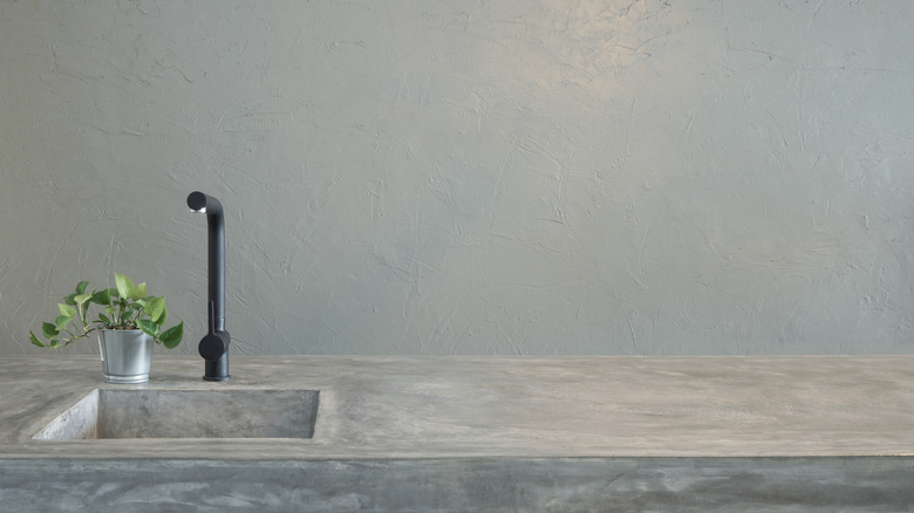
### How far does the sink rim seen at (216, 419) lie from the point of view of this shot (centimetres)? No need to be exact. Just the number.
221

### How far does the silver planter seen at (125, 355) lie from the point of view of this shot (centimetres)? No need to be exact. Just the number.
223

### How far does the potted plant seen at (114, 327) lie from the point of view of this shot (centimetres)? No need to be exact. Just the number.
225

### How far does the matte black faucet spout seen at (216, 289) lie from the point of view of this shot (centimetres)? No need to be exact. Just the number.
231

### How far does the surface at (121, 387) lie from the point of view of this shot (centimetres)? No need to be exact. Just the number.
221

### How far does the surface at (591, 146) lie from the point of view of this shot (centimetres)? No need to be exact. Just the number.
271

